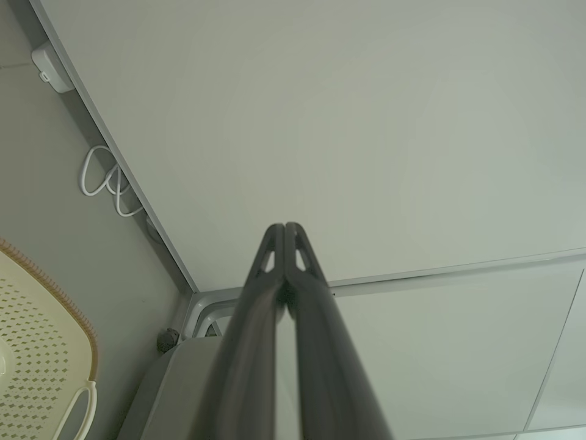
Camera-wise, pixel <278, 137> or pixel <438, 310>, which is closer? -> pixel <278, 137>
Let me check the distance from pixel <278, 137> to pixel <230, 257>. -> 0.393 metres
Compare pixel <408, 180> with pixel <230, 257>: which one is closer to the camera? -> pixel <408, 180>
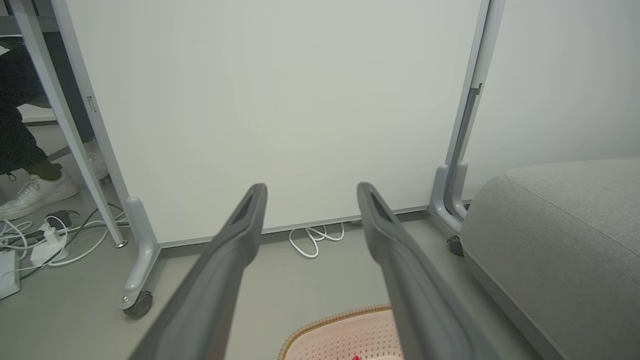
Camera-wise, pixel <526, 179> or pixel <173, 251>, which is closer? -> pixel <526, 179>
Let me check the distance from pixel <167, 176> to pixel <144, 54>. -> 0.298 metres
Compare pixel <144, 54> with pixel <167, 176>: which one is closer to the camera? -> pixel <144, 54>
